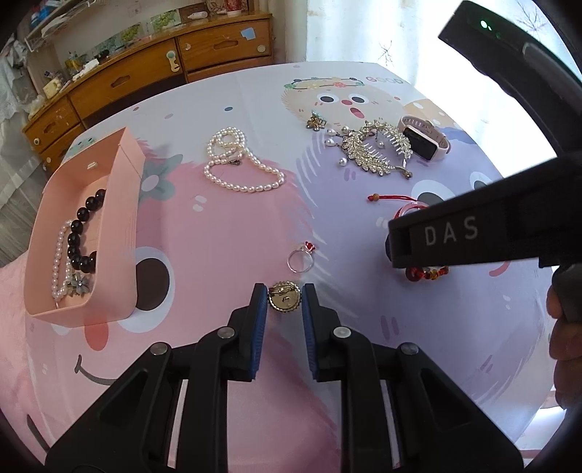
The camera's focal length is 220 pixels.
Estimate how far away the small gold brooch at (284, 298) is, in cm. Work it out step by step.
True span ≈ 1.9 cm
Edges: (282, 281), (286, 312)
Span in the image = √((286 - 282)² + (312 - 281)²) = 31 px
Depth = focal length · true span / span in the image = 220 · 1.9 / 31 = 13.5 cm
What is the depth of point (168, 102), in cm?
28.1
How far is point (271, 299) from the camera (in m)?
0.13
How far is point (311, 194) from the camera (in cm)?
18.0
